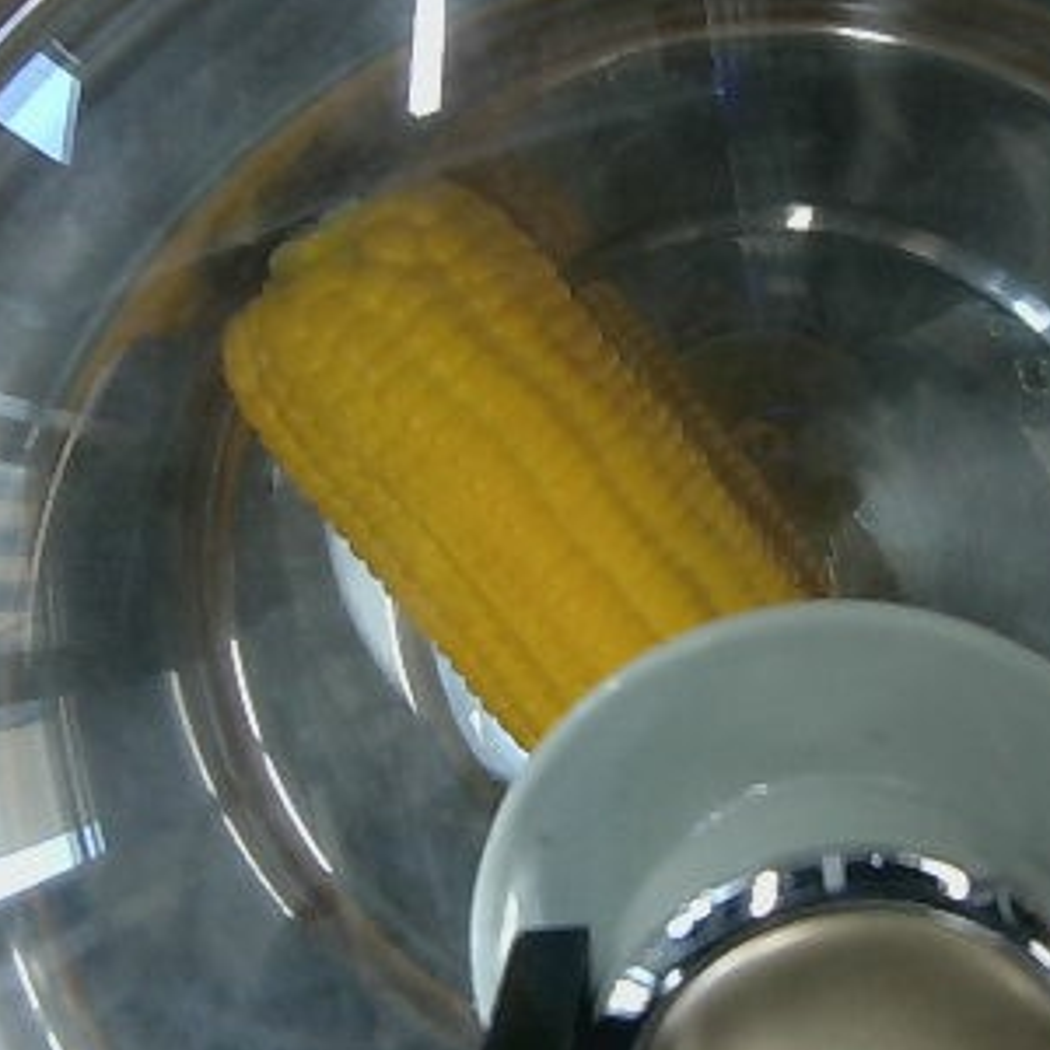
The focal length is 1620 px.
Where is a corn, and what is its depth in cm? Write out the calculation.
Location: (502, 474)
Endpoints: (370, 568), (637, 343)
Span in pixels = √((637 - 370)² + (568 - 343)²) = 349 px
Real span ≈ 5.2 cm
Depth = focal length × real span / span in pixels = 1620 × 5.2 / 349 = 24.1 cm
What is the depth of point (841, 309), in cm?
27.2
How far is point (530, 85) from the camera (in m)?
0.210
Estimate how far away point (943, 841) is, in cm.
13.9
